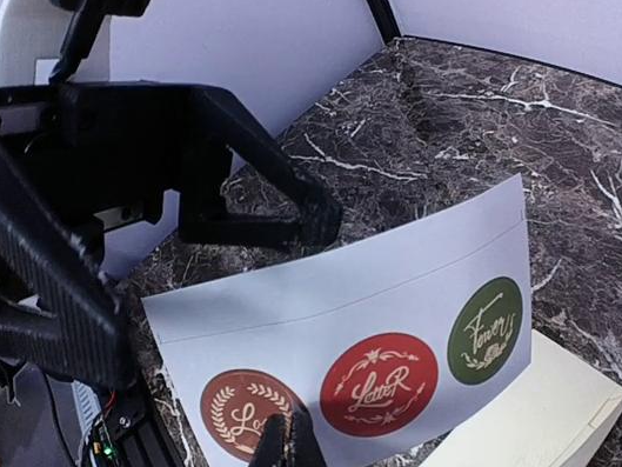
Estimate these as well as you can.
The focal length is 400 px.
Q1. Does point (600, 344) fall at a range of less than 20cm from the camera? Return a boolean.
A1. false

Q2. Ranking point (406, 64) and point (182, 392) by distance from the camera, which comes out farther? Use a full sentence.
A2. Given point (406, 64) and point (182, 392), the farther one from the lens is point (406, 64).

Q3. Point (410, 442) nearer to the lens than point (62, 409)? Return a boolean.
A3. true

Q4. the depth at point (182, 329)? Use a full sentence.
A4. Point (182, 329) lies at roughly 9.8cm from the camera.

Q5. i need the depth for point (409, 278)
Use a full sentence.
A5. From the viewpoint of this photo, point (409, 278) is 9.8cm away.

